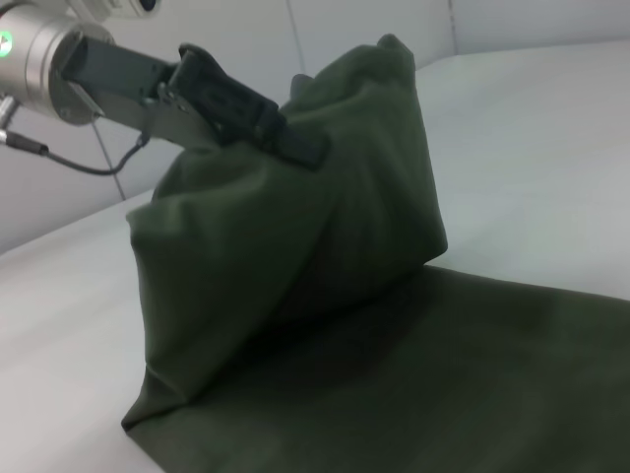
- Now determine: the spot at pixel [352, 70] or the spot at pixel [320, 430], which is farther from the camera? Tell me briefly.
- The spot at pixel [352, 70], I'd say.
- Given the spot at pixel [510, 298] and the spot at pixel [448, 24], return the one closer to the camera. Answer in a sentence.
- I'd say the spot at pixel [510, 298].
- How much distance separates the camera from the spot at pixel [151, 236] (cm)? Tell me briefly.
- 31.9cm from the camera.
